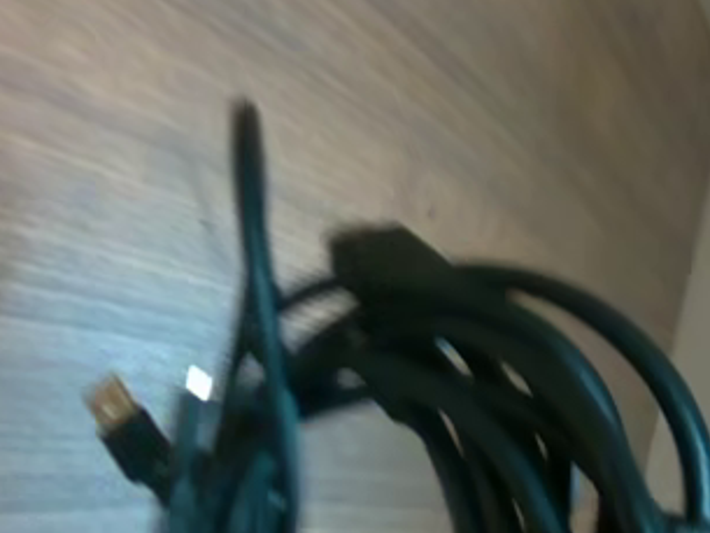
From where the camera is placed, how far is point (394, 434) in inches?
16.50

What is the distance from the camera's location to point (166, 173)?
283mm

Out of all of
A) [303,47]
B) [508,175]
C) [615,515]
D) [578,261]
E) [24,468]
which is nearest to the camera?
[615,515]

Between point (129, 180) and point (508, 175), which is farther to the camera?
point (508, 175)

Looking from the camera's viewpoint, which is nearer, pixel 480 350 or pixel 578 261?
pixel 480 350

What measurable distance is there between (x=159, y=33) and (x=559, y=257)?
371 millimetres

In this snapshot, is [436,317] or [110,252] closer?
[436,317]

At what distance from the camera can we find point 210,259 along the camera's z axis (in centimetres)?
30.3

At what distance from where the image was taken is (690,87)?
0.75 meters

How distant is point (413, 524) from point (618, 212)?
336 mm

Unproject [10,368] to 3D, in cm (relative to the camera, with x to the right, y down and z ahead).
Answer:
(-11.0, 3.3, 24.4)

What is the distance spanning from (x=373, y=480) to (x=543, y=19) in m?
0.31

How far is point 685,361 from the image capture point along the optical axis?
0.83m

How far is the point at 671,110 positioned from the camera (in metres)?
0.71

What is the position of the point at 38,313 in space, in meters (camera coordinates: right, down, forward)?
(-0.103, 0.016, 0.250)

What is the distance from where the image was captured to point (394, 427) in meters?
0.42

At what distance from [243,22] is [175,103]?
4.6 cm

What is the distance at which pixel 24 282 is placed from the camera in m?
0.24

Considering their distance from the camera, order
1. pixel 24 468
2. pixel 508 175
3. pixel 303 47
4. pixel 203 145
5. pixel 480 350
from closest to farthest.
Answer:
pixel 480 350
pixel 24 468
pixel 203 145
pixel 303 47
pixel 508 175

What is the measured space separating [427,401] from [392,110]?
0.27 metres

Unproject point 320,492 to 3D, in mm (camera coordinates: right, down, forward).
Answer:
(-17, 114, 376)

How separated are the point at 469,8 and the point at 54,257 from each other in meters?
0.27

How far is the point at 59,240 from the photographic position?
25.2 centimetres
